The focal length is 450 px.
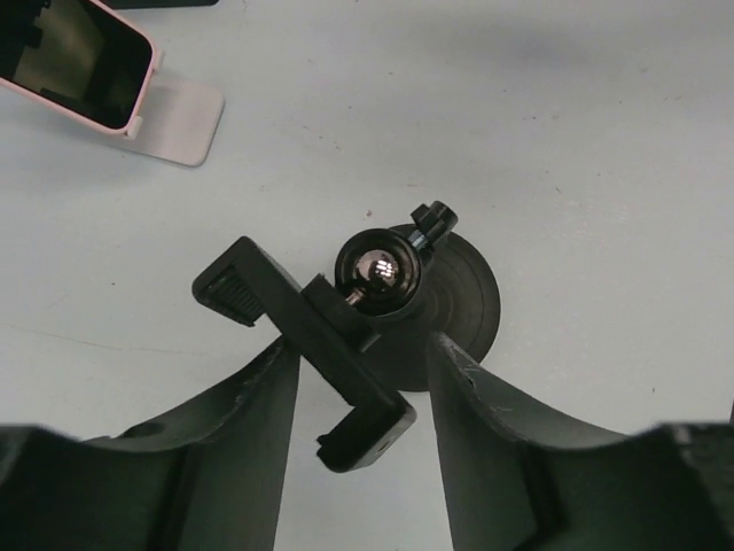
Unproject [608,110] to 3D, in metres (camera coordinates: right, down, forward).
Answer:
(0.160, -0.114, 0.300)

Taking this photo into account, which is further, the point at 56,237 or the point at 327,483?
the point at 56,237

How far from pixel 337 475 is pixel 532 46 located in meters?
0.329

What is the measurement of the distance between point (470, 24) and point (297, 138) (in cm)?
15.2

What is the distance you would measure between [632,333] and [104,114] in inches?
14.73

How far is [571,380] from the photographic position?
0.284 meters

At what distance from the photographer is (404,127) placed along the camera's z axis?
326mm

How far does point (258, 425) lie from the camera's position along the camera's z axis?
0.092 meters

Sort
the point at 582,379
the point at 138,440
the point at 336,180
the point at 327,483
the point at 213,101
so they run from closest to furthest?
the point at 138,440
the point at 582,379
the point at 327,483
the point at 336,180
the point at 213,101

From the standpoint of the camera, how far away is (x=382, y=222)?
32.0 cm

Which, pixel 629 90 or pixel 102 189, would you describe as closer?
pixel 629 90

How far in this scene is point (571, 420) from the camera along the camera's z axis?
77 mm

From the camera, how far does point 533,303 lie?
29.4 centimetres

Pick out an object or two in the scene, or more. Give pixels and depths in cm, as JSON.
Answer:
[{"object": "empty clamp", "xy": [301, 327], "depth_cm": 12.1}]

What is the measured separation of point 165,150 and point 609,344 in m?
0.355

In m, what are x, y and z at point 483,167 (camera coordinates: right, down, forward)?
(0.078, -0.078, 0.311)

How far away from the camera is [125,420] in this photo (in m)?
0.340

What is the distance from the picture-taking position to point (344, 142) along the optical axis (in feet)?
1.093
